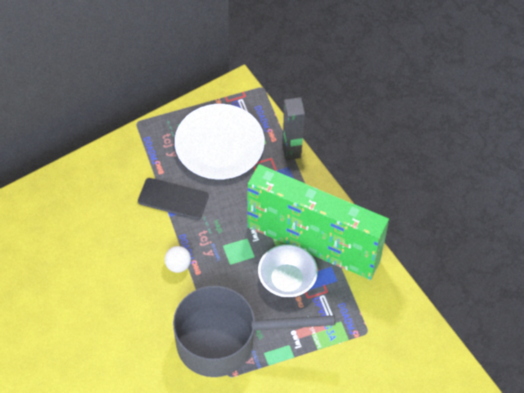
Q: What's the z-distance of the spot at pixel (297, 194) from the camera in feet?
A: 9.3
Q: Tell me if the box at (316, 222) is nearer to the camera than 20ft. Write 1 for yes and 0 for no.
A: 1
Q: From where this photo was taken, how far away is the spot at pixel (18, 182) in feet?
A: 10.0
